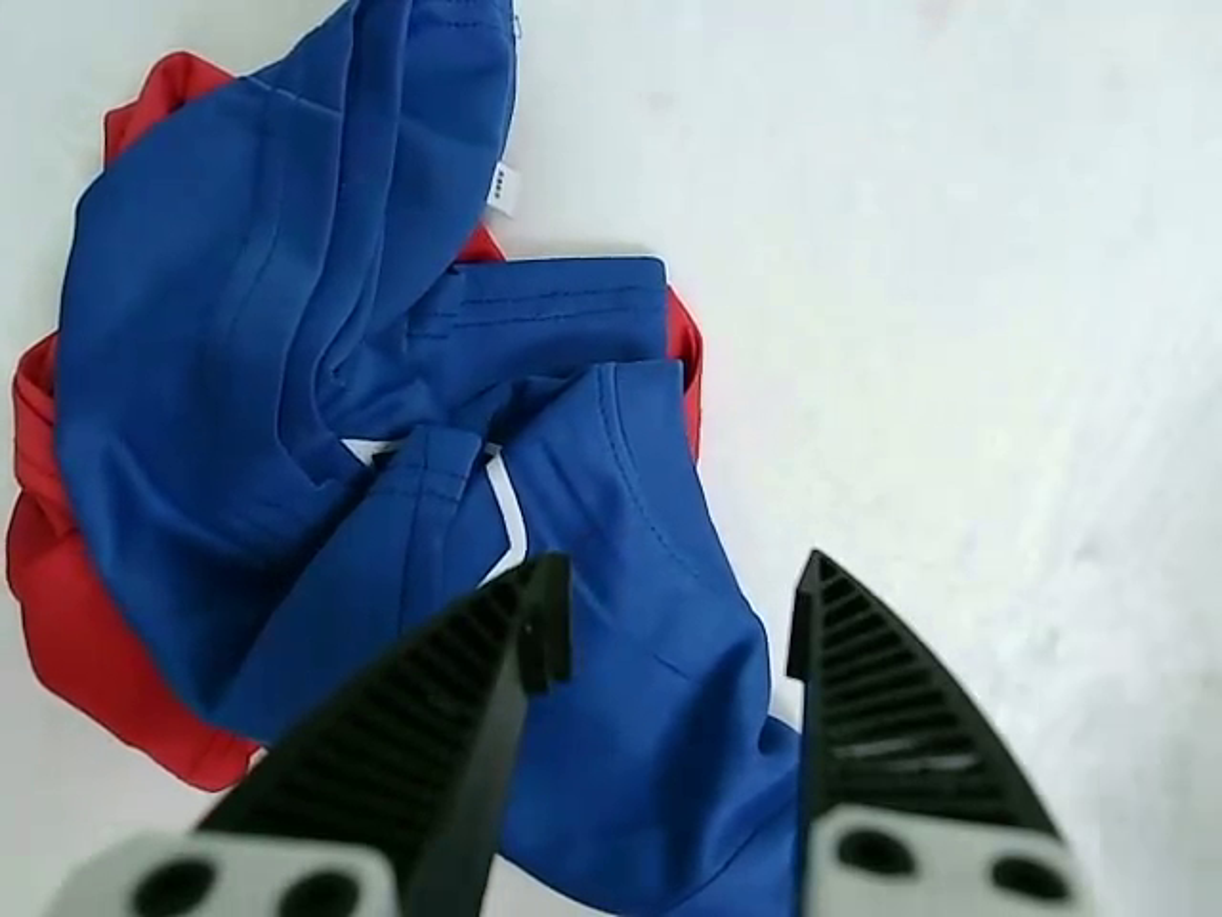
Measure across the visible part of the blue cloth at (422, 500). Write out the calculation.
True span ≈ 14.0 cm
Opposite edges: (109, 591), (683, 425)
Span in pixels = sqrt((683 - 109)^2 + (591 - 425)^2) = 598 px
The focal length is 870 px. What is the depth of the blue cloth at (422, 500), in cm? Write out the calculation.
Depth = focal length * true span / span in pixels = 870 * 14.0 / 598 = 20.4 cm
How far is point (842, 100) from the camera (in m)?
0.24
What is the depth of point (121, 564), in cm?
19.7
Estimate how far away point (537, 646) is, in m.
0.12
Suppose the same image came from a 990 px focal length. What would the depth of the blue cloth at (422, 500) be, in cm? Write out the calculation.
Depth = focal length * true span / span in pixels = 990 * 14.0 / 598 = 23.2 cm
